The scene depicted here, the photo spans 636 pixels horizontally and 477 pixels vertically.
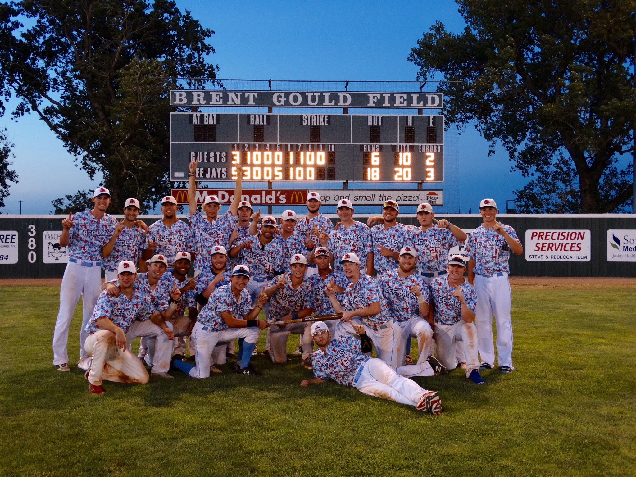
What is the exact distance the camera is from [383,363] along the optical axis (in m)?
5.84

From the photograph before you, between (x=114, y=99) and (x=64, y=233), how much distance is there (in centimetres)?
2552

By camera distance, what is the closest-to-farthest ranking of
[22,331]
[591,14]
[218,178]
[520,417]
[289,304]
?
[520,417] < [289,304] < [22,331] < [218,178] < [591,14]

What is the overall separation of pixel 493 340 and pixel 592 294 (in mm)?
9717

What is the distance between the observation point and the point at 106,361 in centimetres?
620

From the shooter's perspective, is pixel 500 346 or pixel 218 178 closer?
pixel 500 346

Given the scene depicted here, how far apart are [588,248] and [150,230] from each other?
17142mm

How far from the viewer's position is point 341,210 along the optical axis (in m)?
7.72

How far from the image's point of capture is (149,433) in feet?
15.5

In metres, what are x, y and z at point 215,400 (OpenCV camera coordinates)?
(-1.08, 1.70, 5.71)

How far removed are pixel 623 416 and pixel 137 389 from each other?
501 cm

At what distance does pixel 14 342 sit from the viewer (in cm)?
897

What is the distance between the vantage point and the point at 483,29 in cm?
3067

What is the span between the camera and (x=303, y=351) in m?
7.51

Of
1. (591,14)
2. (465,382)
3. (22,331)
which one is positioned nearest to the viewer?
(465,382)

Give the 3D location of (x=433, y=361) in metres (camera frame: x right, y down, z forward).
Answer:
(1.42, 1.52, 6.68)

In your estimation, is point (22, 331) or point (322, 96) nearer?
point (22, 331)

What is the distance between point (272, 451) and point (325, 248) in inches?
131

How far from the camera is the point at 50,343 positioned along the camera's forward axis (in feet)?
28.9

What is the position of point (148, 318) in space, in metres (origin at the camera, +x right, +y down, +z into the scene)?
(-2.07, 0.98, 6.63)

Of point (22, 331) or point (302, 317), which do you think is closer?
point (302, 317)

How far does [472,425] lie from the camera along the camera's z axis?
15.9ft

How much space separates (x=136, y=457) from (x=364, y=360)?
262 cm
